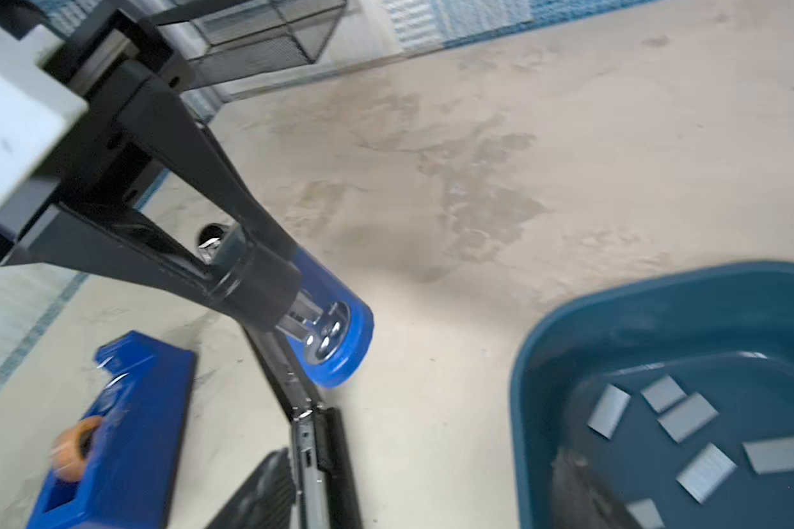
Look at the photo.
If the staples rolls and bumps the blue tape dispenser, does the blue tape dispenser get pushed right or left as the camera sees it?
left
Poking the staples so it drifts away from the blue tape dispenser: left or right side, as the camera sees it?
left
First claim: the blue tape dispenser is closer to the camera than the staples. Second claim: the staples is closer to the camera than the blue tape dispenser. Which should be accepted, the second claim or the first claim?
the second claim
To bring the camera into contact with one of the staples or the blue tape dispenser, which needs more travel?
the blue tape dispenser
